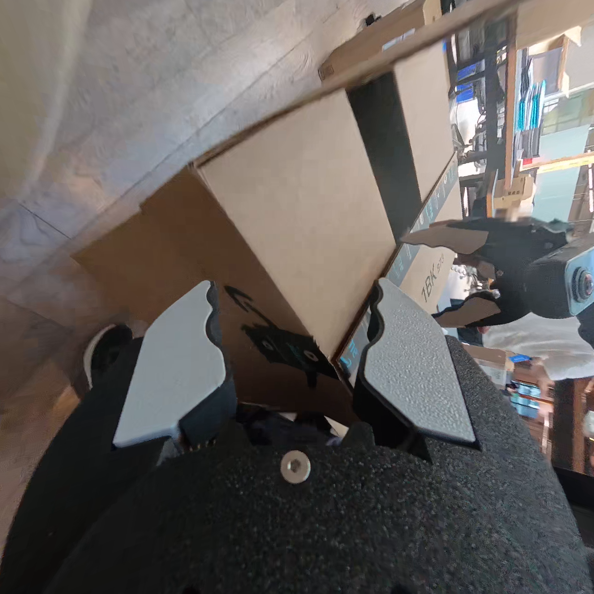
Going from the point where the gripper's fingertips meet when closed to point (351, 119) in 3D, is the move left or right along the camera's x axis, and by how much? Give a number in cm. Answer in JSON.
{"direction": "right", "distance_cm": 5.8}

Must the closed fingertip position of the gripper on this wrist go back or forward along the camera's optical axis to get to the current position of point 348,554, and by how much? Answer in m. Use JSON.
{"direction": "back", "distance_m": 0.105}

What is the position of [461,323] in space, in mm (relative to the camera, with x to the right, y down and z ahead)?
(197, 31, 299)

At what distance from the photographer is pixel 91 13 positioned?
0.712 m

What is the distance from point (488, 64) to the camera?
53.82 inches

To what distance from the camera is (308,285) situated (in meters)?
0.229

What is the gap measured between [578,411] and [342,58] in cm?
701.6

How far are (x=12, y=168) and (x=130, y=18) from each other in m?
0.908

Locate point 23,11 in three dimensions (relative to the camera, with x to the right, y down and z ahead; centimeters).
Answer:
(-14.2, -14.8, 13.0)

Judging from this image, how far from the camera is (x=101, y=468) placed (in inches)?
2.08

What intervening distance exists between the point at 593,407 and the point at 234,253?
7.812 m

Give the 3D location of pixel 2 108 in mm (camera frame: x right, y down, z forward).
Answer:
(-196, -125, 166)

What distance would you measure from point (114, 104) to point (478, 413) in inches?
43.80

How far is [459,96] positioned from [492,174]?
114.96 inches

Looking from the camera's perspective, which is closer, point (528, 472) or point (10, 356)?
point (528, 472)

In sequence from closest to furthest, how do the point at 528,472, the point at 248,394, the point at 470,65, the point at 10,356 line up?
1. the point at 528,472
2. the point at 248,394
3. the point at 10,356
4. the point at 470,65

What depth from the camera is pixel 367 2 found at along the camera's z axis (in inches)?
69.67

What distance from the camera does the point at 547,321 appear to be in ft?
5.535

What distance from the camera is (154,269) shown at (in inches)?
11.78

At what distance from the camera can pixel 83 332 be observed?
2.447 feet

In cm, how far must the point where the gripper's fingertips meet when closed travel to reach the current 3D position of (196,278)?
17.3

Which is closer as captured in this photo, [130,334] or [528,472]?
[528,472]

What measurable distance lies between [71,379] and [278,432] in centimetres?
65.3

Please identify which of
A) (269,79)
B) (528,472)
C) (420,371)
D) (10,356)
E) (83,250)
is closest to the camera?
(528,472)

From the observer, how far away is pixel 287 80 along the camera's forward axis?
4.183 ft

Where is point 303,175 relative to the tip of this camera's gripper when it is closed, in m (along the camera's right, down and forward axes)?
(0.006, -0.094, 0.069)

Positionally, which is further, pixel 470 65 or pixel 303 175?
pixel 470 65
